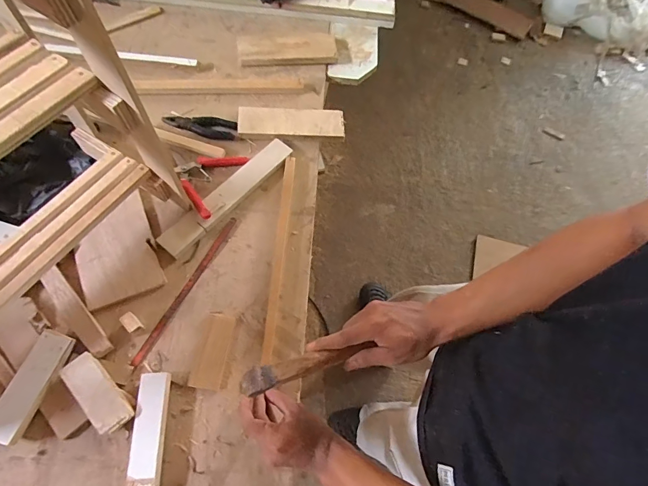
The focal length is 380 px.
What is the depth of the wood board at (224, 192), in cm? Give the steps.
Edges: (165, 250), (286, 144)
Actual span ~ 29.8 cm
Span in pixels = sqrt((286 - 165)**2 + (250 - 144)**2) = 161 px
Distance = focal length * actual span / span in pixels = 380 * 29.8 / 161 = 70.3 cm
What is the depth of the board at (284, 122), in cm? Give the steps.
Edges: (237, 120), (344, 123)
Actual span ~ 21.8 cm
Span in pixels = sqrt((344 - 237)**2 + (123 - 120)**2) = 107 px
Distance = focal length * actual span / span in pixels = 380 * 21.8 / 107 = 77.4 cm
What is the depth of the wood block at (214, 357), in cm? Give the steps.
Edges: (219, 313), (206, 390)
Actual span ~ 12.2 cm
Span in pixels = sqrt((219 - 206)**2 + (390 - 313)**2) = 78 px
Distance = focal length * actual span / span in pixels = 380 * 12.2 / 78 = 59.4 cm
